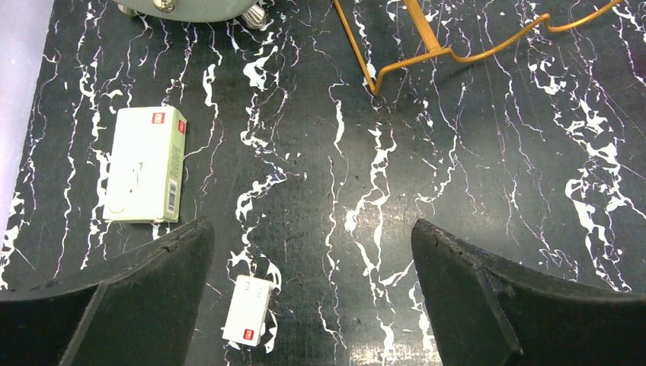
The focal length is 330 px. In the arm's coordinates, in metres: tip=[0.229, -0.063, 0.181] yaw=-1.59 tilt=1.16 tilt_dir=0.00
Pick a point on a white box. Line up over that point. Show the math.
White box: pixel (146, 158)
Where the gripper would land: (323, 255)
Error right in the picture ≈ -0.164 m
Error up in the picture ≈ 0.087 m
Picture right, in the arm's axes = (cos(yaw), sin(yaw)) = (cos(-1.59), sin(-1.59)) = (-0.019, -1.000)
Picture up, in the arm's axes = (-sin(yaw), cos(yaw)) = (1.000, -0.019)
Move = error right * picture right + error up * picture up = -0.164 * (-0.019, -1.000) + 0.087 * (1.000, -0.019) = (0.090, 0.162) m
New position = tip + move = (0.229, -0.063) + (0.090, 0.162) = (0.319, 0.099) m
Length of the move = sqrt(0.090^2 + 0.162^2) = 0.185 m
Lined up already (within 0.02 m)? 0.185 >= 0.02, so no
